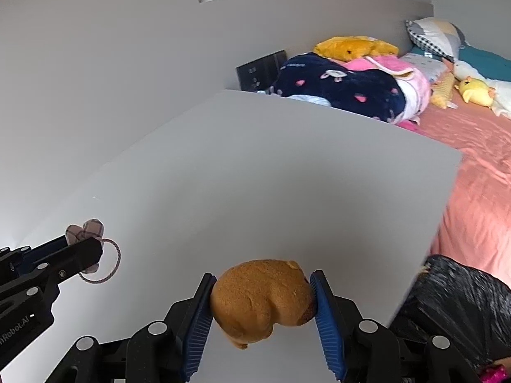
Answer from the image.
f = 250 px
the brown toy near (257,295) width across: 42 mm
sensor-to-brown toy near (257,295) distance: 99 mm
